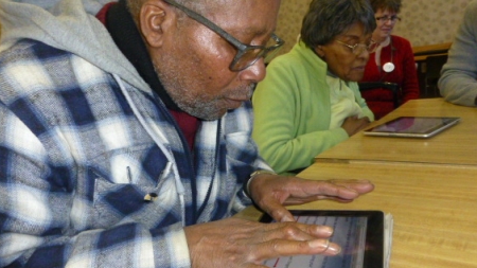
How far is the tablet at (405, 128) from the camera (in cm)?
134.1
